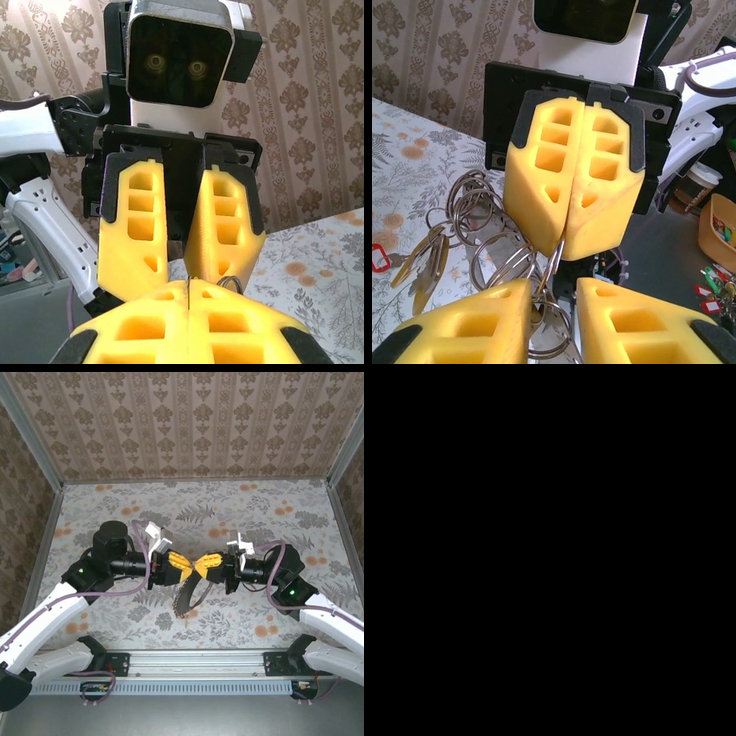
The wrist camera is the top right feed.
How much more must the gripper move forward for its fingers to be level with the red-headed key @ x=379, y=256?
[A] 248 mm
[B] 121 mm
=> [A] 248 mm
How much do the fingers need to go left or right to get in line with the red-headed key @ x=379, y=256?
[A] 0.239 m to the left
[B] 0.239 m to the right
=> [A] 0.239 m to the left
